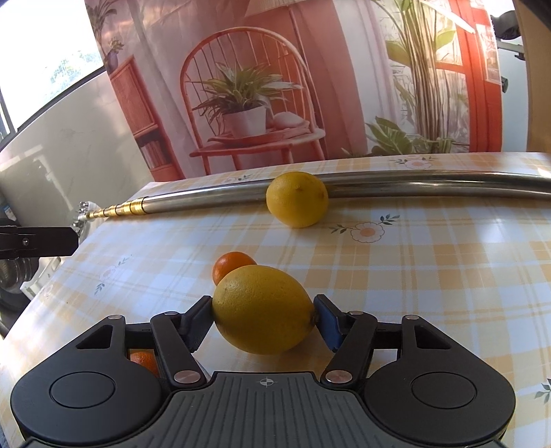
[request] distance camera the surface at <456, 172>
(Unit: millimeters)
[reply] Close to 218 mm.
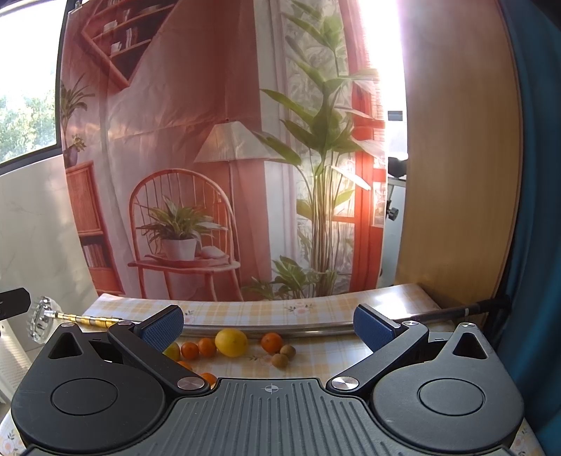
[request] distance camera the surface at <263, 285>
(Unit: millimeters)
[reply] Close to 953 mm.
